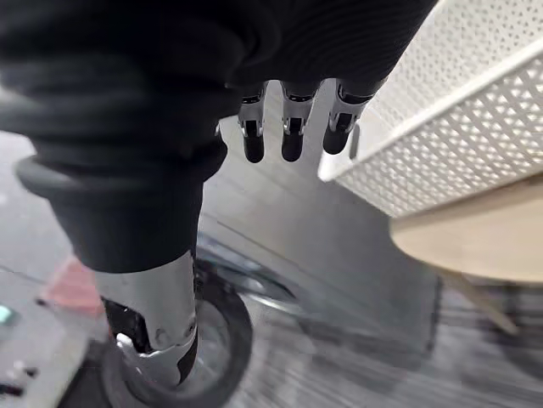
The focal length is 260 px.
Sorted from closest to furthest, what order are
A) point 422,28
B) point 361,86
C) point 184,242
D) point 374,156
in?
point 184,242, point 361,86, point 374,156, point 422,28

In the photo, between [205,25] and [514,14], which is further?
[514,14]

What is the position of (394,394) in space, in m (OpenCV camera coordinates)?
(0.313, 0.437, 0.612)

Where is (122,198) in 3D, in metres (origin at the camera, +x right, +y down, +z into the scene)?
(-0.028, -0.003, 0.050)

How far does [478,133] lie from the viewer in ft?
0.751

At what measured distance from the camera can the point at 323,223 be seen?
0.486m

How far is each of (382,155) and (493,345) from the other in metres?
0.578

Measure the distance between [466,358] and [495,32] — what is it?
61.0 centimetres

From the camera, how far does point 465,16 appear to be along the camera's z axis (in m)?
0.341

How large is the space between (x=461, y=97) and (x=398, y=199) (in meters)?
0.141

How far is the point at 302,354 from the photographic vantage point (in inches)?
32.39

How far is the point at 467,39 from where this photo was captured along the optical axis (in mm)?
357

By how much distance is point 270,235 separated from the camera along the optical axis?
1.431ft

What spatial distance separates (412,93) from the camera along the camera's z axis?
42.9cm

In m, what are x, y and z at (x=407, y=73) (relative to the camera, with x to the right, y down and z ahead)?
(0.232, -0.228, 0.417)

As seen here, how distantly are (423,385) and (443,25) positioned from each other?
70.0 cm

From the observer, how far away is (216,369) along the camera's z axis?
0.741m

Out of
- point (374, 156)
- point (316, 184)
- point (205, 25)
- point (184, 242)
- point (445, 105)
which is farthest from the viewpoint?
point (316, 184)

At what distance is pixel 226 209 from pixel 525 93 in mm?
360

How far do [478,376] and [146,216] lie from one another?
2.456 feet

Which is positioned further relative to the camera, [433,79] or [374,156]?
[433,79]

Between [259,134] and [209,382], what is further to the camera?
[209,382]

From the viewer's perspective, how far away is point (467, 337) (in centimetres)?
56.2
